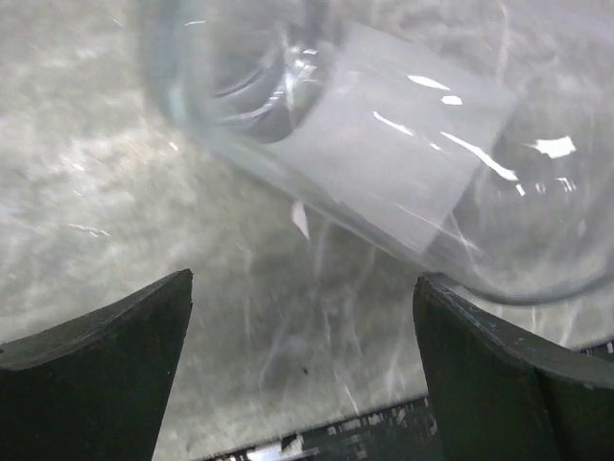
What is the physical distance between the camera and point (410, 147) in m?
0.224

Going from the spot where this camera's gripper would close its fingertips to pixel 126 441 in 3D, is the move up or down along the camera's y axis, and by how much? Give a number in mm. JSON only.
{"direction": "down", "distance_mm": 32}

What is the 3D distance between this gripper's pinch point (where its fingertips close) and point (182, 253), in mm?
83

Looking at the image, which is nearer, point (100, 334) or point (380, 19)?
point (100, 334)

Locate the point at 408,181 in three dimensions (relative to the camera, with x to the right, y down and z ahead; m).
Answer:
(0.056, -0.026, 0.225)

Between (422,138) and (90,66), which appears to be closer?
(90,66)

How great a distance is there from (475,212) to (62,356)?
214 mm

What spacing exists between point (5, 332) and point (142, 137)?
11.1 centimetres

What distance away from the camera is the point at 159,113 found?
0.657 ft

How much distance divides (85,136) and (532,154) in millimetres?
239

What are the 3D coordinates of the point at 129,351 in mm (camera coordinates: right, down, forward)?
(-42, 29, 100)

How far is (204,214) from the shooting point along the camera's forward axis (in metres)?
0.207

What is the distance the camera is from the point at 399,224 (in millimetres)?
226

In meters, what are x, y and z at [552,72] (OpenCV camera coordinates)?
(0.143, -0.092, 0.236)

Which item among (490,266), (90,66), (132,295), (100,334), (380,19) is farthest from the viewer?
(490,266)

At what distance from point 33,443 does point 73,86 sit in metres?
0.173

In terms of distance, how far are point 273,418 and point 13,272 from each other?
146 millimetres

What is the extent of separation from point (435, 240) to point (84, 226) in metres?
0.180

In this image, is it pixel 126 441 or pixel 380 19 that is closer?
pixel 126 441

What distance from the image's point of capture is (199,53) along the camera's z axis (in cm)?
20.2

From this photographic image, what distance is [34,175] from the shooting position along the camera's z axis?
19.3 centimetres

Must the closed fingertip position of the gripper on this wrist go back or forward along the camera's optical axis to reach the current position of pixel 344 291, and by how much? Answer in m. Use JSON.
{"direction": "forward", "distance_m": 0.074}

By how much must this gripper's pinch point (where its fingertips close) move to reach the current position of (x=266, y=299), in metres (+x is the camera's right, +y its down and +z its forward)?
(-0.019, 0.017, 0.067)

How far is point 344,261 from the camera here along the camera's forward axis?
0.729 feet

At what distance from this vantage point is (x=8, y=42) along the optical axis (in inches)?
7.37

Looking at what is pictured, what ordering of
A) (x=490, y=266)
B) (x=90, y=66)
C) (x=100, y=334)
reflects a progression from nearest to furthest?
1. (x=100, y=334)
2. (x=90, y=66)
3. (x=490, y=266)

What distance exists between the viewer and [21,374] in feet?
0.210
